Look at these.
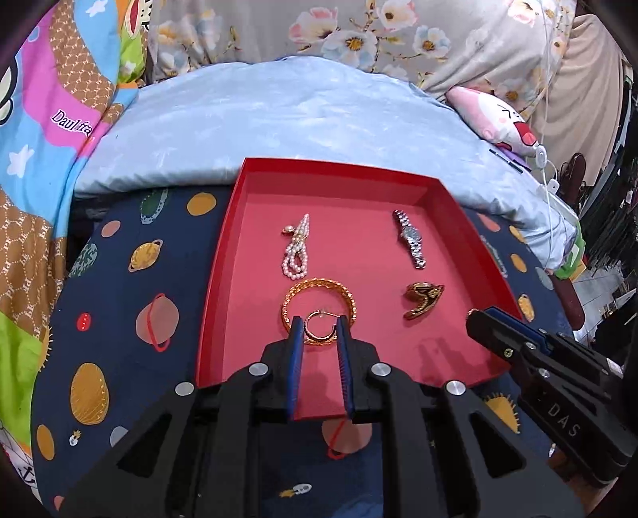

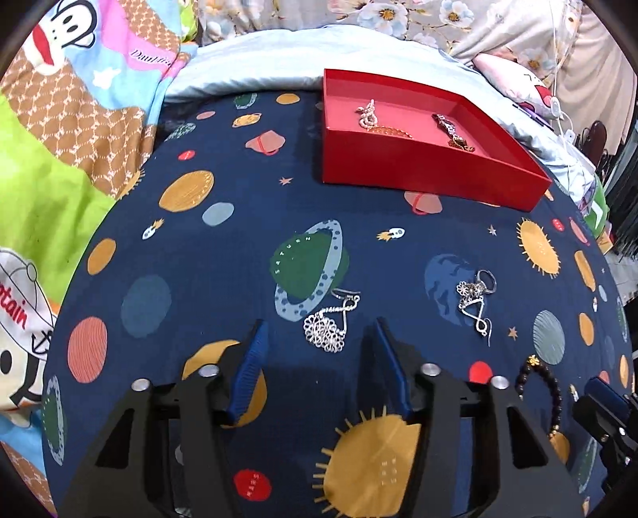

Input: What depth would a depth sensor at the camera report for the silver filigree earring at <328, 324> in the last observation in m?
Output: around 0.13 metres
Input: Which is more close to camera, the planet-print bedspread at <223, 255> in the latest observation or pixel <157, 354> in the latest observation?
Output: pixel <157, 354> in the latest observation
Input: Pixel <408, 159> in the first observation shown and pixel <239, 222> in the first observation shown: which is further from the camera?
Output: pixel <408, 159> in the first observation shown
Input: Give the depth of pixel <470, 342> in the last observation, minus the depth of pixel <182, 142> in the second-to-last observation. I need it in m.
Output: -0.15 metres
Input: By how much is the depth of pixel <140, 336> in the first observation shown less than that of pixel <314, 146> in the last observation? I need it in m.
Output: 0.08 metres
